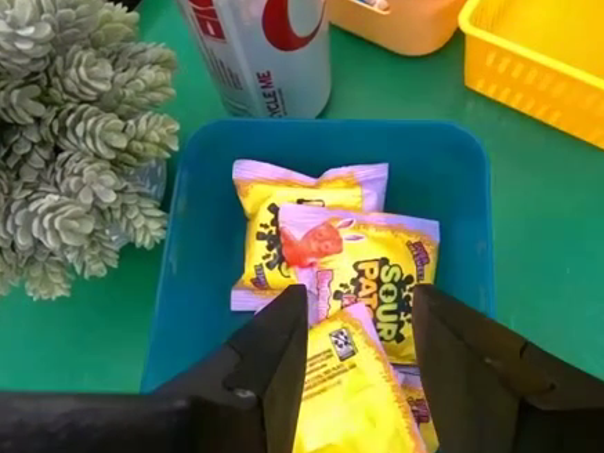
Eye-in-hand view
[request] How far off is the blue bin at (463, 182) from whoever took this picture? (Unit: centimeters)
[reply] Roughly 19.2 cm
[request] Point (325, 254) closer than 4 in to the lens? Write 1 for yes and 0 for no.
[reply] 0
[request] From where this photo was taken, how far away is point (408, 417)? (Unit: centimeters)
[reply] Roughly 18.6 cm
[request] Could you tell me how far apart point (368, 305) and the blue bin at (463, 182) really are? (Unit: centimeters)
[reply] Roughly 6.7 cm
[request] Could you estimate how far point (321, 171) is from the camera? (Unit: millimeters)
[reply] Roughly 218 mm
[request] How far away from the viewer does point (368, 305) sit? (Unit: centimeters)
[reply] Roughly 19.7 cm
